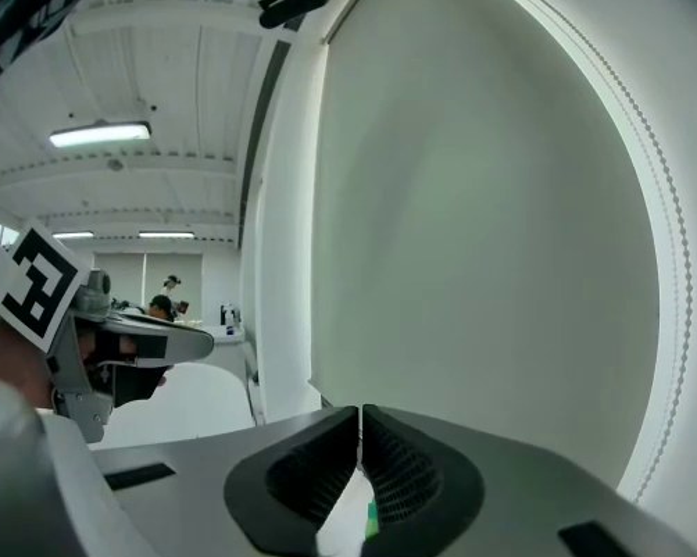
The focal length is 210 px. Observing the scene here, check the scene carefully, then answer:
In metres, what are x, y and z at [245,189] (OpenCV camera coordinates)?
(-1.627, -1.421, 3.066)

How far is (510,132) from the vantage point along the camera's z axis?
0.20 m

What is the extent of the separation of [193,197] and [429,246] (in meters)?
4.42

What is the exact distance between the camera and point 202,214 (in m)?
3.94

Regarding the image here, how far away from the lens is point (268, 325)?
2.396 ft

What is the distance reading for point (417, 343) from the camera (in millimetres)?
336

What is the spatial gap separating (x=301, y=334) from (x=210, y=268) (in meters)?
5.78

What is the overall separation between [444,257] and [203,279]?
6.34 m

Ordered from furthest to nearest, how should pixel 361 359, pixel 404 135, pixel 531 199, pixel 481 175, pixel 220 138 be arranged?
1. pixel 220 138
2. pixel 361 359
3. pixel 404 135
4. pixel 481 175
5. pixel 531 199

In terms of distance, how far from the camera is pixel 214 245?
5366 millimetres

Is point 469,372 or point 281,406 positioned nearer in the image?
point 469,372

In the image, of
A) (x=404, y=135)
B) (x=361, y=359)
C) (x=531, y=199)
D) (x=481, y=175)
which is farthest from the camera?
(x=361, y=359)

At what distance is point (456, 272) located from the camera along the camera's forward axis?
27.6 cm

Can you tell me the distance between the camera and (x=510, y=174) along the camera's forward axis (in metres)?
0.20

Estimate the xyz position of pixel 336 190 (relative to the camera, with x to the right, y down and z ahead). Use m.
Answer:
(-0.037, -0.271, 0.632)

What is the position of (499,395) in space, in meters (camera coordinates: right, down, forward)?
(0.195, 0.147, 0.209)

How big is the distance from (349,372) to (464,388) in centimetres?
33.0

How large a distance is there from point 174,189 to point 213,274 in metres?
2.83

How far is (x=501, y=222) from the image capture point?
0.22 metres

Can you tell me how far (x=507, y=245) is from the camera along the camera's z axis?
212 millimetres

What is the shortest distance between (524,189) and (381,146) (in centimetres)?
33.6

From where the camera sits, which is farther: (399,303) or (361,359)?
(361,359)

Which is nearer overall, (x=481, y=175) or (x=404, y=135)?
(x=481, y=175)
